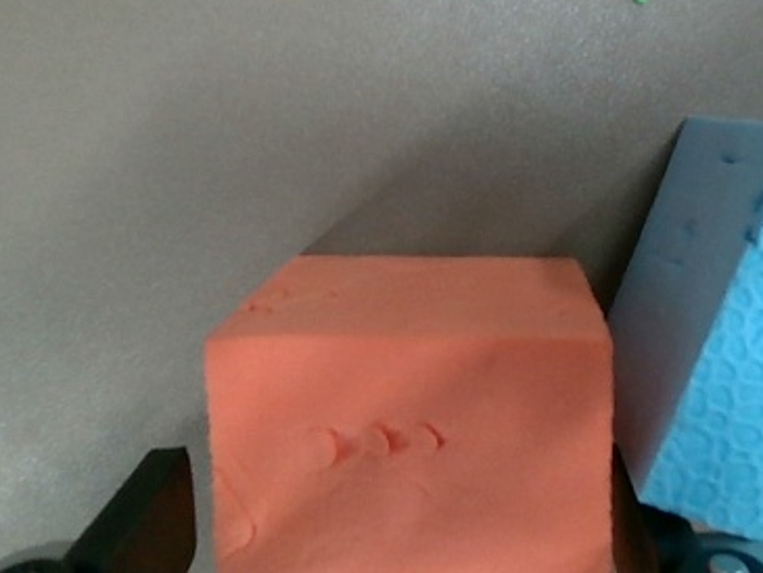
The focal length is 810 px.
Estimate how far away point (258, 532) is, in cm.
12.4
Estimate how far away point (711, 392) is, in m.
0.117
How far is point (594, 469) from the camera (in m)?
0.122
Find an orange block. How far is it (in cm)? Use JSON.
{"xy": [410, 410], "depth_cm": 12.2}
